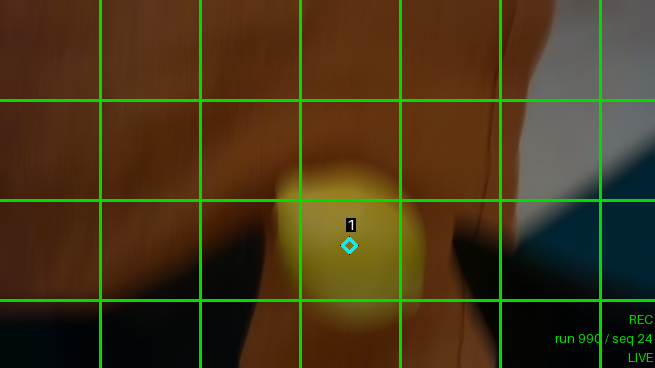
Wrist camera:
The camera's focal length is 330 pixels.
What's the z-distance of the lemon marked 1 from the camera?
about 3.6 inches
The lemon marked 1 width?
about 1.7 inches
